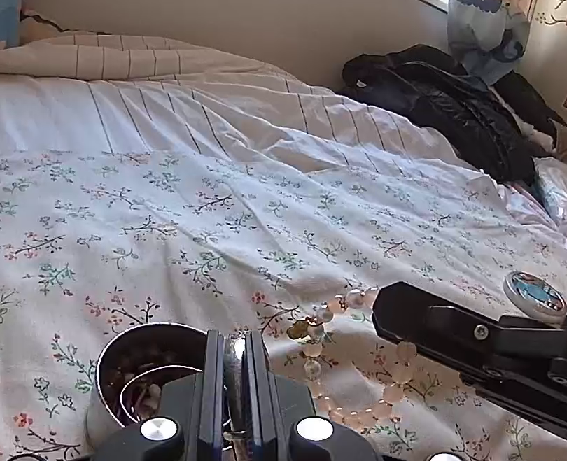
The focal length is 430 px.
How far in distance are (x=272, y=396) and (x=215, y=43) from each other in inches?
44.03

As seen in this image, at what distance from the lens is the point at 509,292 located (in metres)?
0.499

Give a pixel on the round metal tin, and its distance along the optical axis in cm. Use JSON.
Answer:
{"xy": [146, 383], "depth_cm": 24.0}

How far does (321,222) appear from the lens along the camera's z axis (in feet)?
1.650

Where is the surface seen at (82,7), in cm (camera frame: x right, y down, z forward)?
(-46.9, -55.1, 86.6)

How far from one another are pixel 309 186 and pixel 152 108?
32.3 centimetres

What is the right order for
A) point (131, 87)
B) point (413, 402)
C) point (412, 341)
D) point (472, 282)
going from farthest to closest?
point (131, 87) > point (472, 282) > point (413, 402) > point (412, 341)

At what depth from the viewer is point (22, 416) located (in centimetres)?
19.6

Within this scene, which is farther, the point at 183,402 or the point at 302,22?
the point at 302,22

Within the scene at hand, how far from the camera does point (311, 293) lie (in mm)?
376

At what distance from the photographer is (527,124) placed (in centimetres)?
123.8

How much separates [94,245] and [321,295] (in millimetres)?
204

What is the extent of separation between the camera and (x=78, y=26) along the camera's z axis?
88.3 centimetres

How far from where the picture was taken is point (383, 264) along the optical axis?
45.6 centimetres

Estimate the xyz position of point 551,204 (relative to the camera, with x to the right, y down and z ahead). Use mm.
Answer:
(639, -62, 880)

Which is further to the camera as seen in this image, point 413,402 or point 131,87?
point 131,87

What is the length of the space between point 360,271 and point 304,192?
0.180 metres

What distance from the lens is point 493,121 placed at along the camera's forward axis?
981 millimetres
